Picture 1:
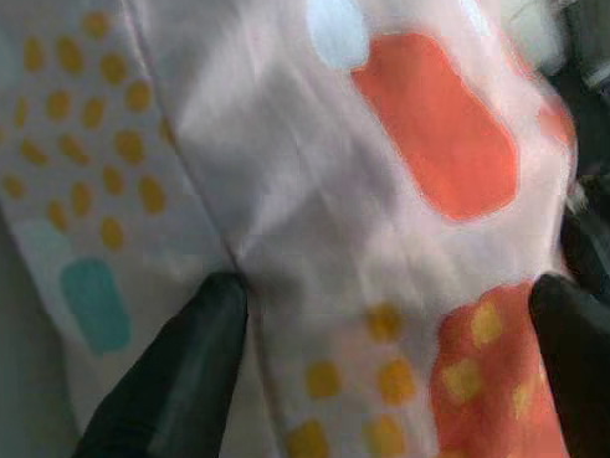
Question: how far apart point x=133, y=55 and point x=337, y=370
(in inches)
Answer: 2.9

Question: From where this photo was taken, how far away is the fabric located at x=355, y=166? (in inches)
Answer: 4.1

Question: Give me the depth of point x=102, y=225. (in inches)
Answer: 4.4

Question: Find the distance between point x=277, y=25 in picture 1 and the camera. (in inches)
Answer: 4.1

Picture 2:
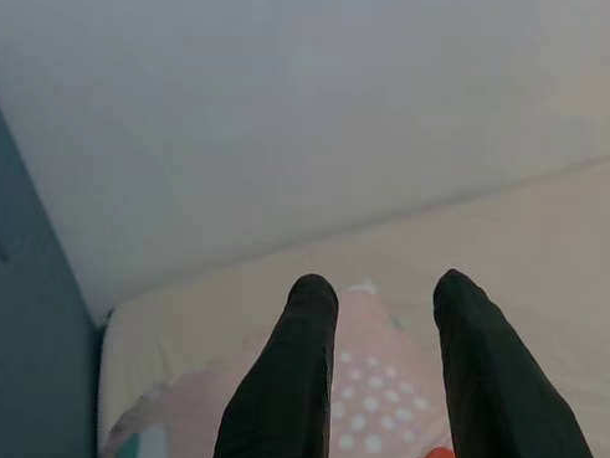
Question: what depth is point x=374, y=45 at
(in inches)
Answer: 33.0

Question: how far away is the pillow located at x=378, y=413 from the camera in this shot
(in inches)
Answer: 17.7

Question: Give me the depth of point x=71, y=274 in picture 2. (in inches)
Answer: 31.5

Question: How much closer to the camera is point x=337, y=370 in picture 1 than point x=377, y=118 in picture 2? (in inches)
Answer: 31.2

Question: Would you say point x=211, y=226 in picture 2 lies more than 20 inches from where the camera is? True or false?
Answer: True

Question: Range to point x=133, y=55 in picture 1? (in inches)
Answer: 3.9

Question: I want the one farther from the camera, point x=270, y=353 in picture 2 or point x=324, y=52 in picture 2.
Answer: point x=324, y=52 in picture 2

